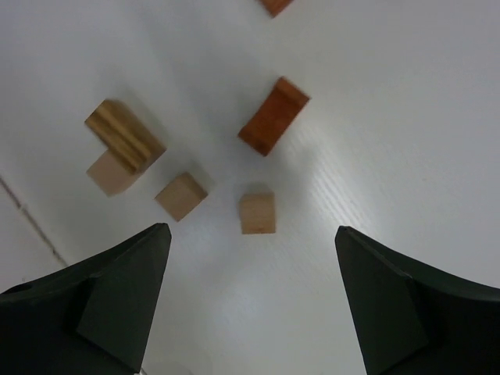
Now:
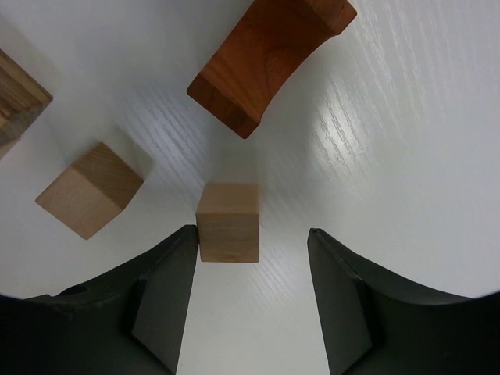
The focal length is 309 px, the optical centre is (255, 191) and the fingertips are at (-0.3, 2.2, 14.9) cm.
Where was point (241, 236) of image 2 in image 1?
[265, 214]
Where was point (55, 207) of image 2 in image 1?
[163, 201]
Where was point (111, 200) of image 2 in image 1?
[195, 195]
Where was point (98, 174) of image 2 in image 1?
[188, 183]
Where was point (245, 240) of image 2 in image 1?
[267, 217]
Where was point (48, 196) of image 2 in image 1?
[161, 195]
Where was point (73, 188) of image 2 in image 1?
[175, 190]
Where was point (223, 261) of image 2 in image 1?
[254, 232]
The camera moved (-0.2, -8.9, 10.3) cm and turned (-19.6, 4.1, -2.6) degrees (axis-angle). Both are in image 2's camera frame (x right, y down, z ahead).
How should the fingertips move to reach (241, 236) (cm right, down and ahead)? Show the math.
Match in image 1: (265, 214)
Lens distortion: small
Corrected for the turn = (265, 214) rotated by (19.6, -4.1, 2.6) degrees = (244, 106)
Shift in y = 106 − 236 = -130 px
Pixels from centre = 106 − 191 = -85 px
Depth = (focal length × move down − pixels from centre × move ahead) / shift = (309 × (-8.9) − (-85) × 10.3) / (-130) = (-2750.1 − (-875.5)) / (-130) = -1874.6 / (-130) = 14.4 cm
Right of the camera = (x − centre x) × depth / focal length = (241 − 255) × 14.4 / 309 = -0.7 cm
Down from the camera = (y − centre y) × depth / focal length = (236 − 191) × 14.4 / 309 = 2.1 cm
From the fingertips = (right, down, depth) − fingertips = (-0.7, 2.1, 14.4) − (-0.3, 2.2, 14.9) = (-0.4, -0.1, -0.5) cm
Between the fingers? yes
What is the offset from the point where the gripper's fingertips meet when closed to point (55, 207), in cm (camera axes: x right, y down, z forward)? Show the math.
Match in image 1: (163, 201)
Lens distortion: small
Corrected for the turn = (163, 201) rotated by (19.6, -4.1, 2.6) degrees = (135, 86)
Shift in y = 86 − 207 = -121 px
Pixels from centre = 86 − 191 = -105 px
Depth = (focal length × move down − pixels from centre × move ahead) / shift = (309 × (-8.9) − (-105) × 10.3) / (-121) = (-2750.1 − (-1081.5)) / (-121) = -1668.6 / (-121) = 13.8 cm
Right of the camera ≈ -9.1 cm
Down from the camera ≈ 0.7 cm
From the fingertips = (right, down, depth) − fingertips = (-9.1, 0.7, 13.8) − (-0.3, 2.2, 14.9) = (-8.8, -1.5, -1.1) cm
Between the fingers? no
